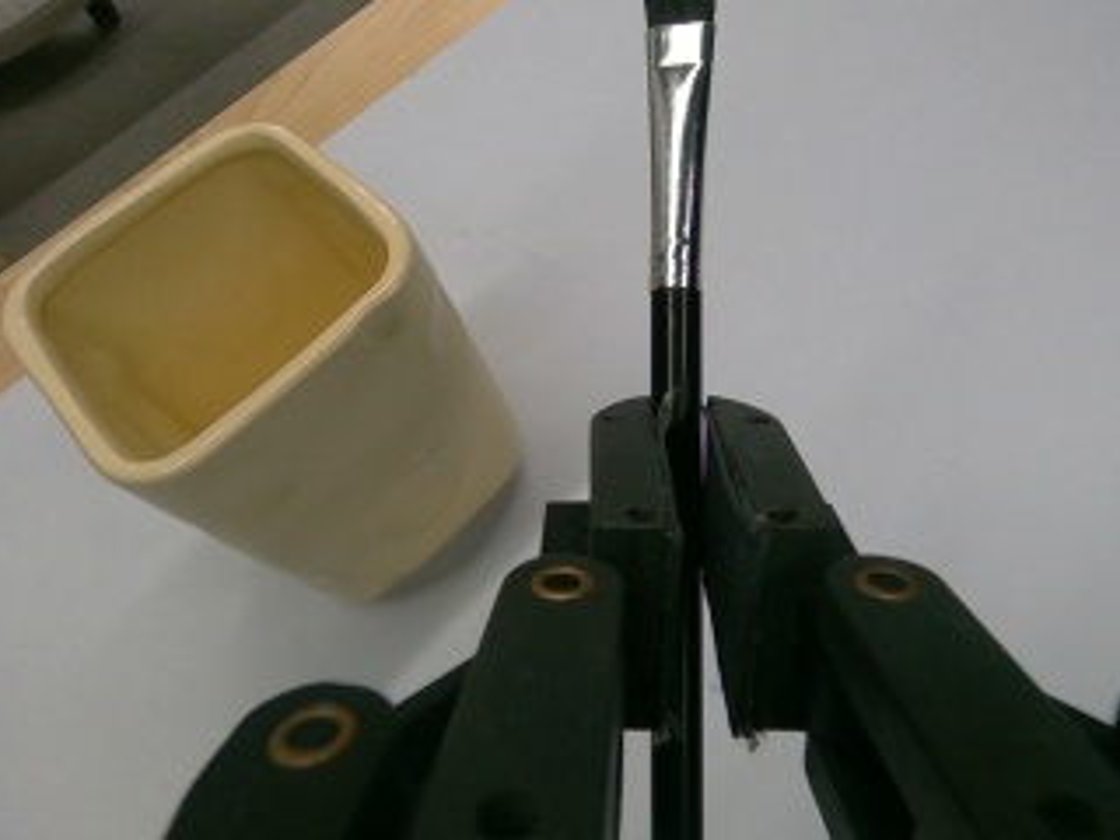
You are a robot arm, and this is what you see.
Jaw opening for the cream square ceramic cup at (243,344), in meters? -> I'd say 0.077m.
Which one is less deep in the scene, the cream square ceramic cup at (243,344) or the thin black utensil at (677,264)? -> It's the thin black utensil.
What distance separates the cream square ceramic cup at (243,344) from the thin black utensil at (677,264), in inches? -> My estimate is 7.2in.
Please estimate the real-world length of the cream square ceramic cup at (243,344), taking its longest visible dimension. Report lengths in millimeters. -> Best guess, 129mm.
